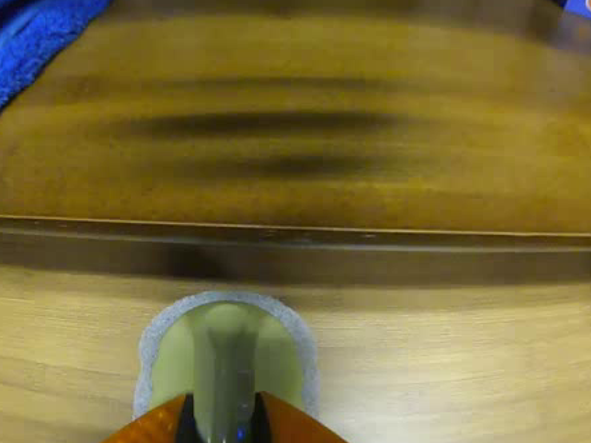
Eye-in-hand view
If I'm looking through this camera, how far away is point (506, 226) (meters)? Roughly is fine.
0.11m
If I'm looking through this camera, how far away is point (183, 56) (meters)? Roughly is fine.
0.15m
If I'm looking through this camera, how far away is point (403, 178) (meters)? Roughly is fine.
0.12m
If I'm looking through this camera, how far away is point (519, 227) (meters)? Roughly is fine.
0.11m
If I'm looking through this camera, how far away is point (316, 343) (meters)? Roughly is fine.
0.20m
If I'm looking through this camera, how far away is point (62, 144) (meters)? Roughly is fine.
0.12m
